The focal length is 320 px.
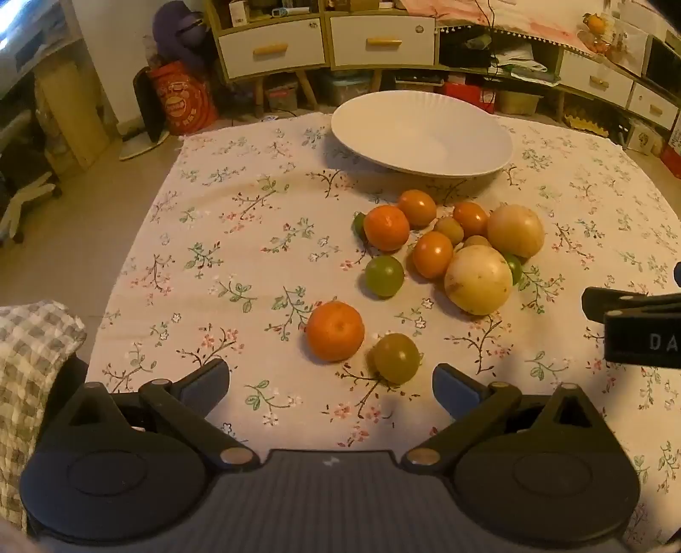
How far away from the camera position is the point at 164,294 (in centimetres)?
25.5

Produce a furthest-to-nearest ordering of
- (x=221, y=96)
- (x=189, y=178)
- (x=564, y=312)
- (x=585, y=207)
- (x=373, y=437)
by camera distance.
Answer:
(x=221, y=96) → (x=189, y=178) → (x=585, y=207) → (x=564, y=312) → (x=373, y=437)

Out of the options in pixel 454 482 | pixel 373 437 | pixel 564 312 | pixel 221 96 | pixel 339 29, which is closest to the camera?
pixel 454 482

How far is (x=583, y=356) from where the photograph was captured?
183mm

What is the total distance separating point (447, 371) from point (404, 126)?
347mm

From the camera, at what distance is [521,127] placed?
379 mm

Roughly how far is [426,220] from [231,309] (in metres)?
0.18

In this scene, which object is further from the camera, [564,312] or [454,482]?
[564,312]

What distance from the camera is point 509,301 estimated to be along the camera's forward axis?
227 mm

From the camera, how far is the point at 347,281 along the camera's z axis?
0.25 meters

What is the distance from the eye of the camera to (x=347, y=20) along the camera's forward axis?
30.30 inches

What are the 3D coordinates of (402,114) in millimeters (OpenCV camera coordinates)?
(96, -234, 366)

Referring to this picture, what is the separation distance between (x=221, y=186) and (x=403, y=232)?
0.21 metres

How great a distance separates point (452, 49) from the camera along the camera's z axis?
2.705 feet

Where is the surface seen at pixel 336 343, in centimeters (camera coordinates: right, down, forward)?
(0.3, 3.2, 19.5)

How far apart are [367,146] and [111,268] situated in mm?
829

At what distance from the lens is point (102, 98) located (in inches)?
45.76

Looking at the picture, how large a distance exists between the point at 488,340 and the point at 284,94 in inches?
47.57

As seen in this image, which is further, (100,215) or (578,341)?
(100,215)

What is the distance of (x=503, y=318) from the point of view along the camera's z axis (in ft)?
0.72

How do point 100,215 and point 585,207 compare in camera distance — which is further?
point 100,215

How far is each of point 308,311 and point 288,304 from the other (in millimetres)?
17

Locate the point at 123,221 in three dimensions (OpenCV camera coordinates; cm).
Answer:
(-70.2, -23.7, 89.0)
